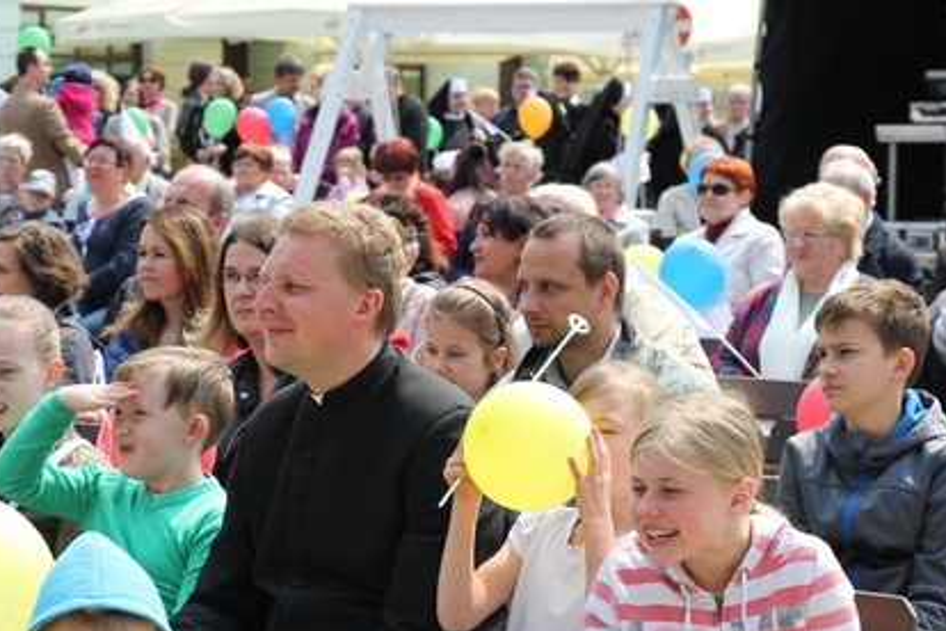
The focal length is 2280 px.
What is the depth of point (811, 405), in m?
7.086
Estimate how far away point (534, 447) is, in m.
4.230
